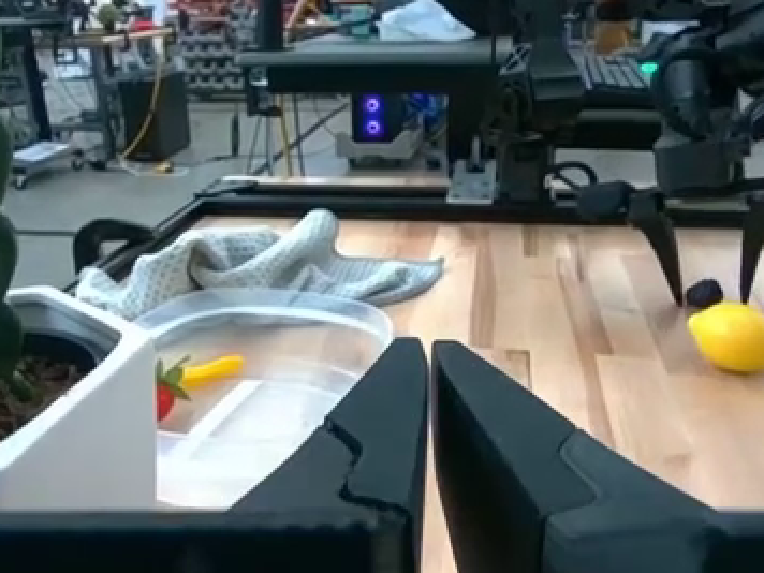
Operator: Suppose the picture is rotated 270 degrees clockwise. Is the yellow lemon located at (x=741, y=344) then in the top or bottom half?
Robot: top
Operator: If the small strawberry located at (x=174, y=393) tows the yellow lemon behind it, which way is the pair heading in the image, left or right?
Robot: left
